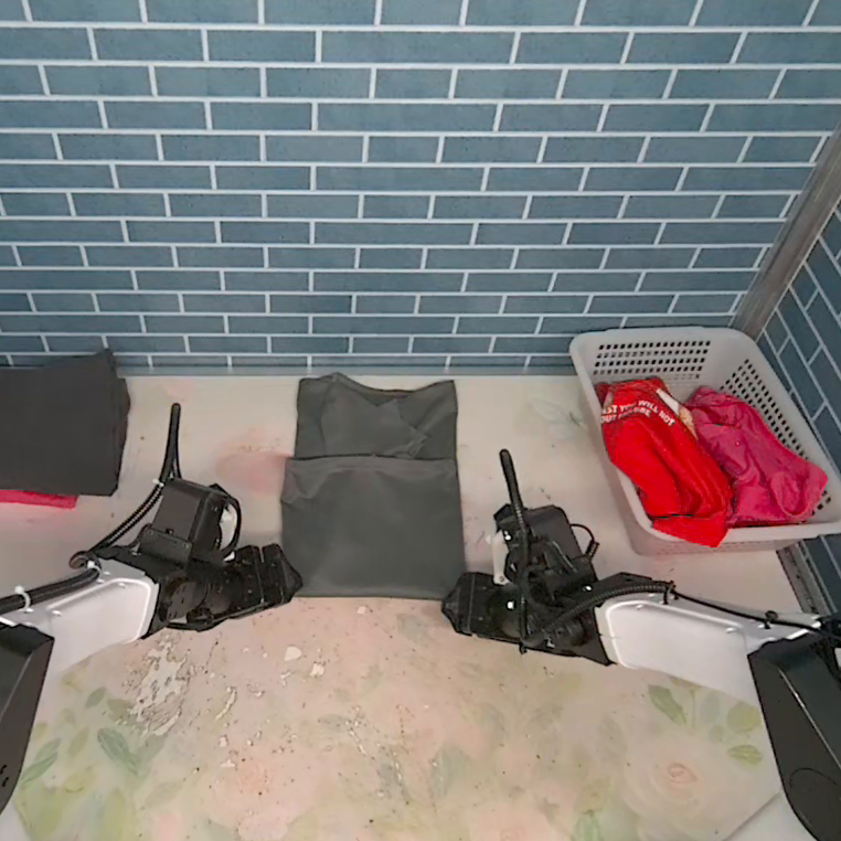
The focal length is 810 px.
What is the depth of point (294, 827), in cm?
82.8
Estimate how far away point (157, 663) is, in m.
0.94
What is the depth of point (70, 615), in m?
0.57
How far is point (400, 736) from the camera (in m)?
0.89
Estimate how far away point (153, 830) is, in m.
0.82
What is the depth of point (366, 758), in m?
0.87
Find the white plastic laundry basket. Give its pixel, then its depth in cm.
(599, 359), 116.4 cm
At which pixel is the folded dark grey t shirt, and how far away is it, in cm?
(65, 412), 112.8 cm
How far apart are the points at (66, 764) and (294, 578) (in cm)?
31.1
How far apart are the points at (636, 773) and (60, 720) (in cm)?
62.6
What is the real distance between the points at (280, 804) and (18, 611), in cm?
43.7
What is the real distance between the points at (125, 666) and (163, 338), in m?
0.51
